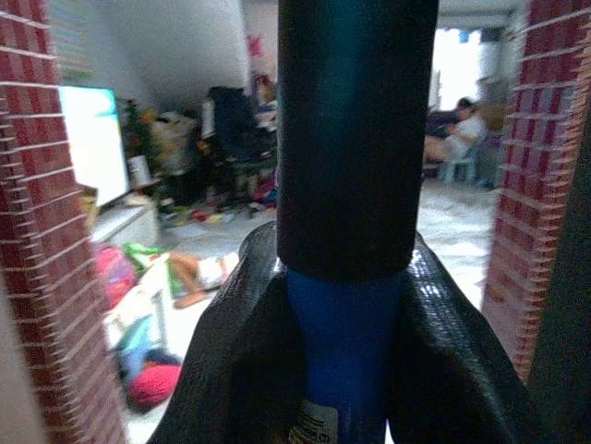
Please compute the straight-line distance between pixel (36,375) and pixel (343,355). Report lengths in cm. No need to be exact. The real-world distance between pixel (36,375) and pixel (343,355) is approximately 88 cm.
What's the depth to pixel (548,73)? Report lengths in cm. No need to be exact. In this image, the depth of pixel (548,73) is roughly 64 cm.
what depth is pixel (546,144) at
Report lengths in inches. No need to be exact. From the lens, pixel (546,144) is about 25 in away.
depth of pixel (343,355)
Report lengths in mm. Looking through the camera, pixel (343,355) is about 63 mm away.
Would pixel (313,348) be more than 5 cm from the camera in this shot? Yes
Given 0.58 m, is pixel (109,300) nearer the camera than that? No
